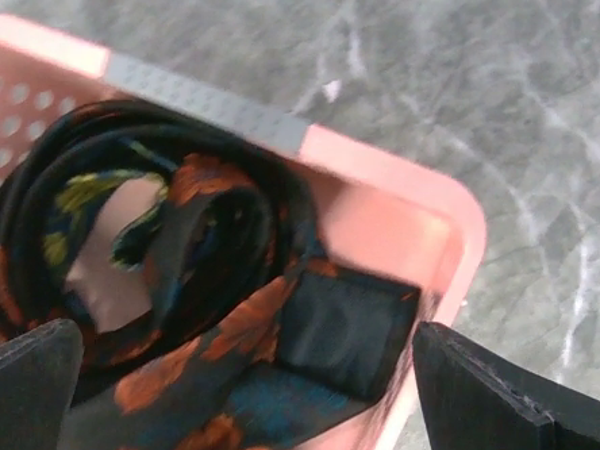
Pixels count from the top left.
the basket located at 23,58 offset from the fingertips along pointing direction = 128 mm.
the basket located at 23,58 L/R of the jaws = Left.
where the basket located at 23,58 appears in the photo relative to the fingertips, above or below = Above.
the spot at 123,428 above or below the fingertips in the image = Below.
